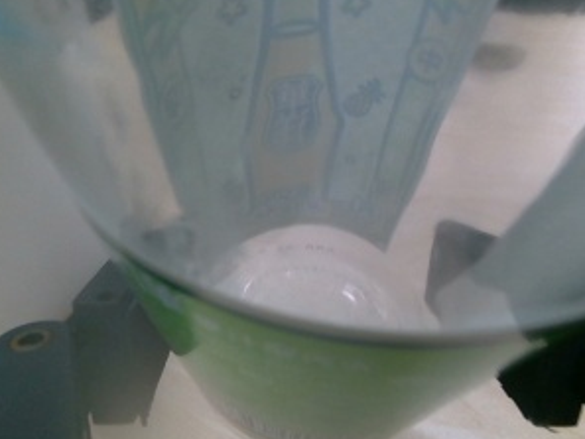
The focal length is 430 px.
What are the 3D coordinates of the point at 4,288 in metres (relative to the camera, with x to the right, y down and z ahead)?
(-0.161, 0.038, 0.230)

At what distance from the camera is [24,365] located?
0.059m

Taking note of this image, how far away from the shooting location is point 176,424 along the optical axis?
0.555 ft

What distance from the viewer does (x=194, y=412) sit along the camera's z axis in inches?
6.77

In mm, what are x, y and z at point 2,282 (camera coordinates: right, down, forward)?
(-164, 36, 234)

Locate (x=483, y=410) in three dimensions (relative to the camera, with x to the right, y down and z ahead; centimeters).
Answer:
(7.1, 7.1, 16.1)

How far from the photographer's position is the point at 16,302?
0.730ft

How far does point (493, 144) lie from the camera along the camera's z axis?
26.2 cm

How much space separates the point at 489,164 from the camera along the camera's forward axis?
0.828ft

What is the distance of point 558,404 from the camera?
0.079 m

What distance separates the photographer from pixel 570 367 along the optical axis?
0.078m

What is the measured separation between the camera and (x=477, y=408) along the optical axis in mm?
162
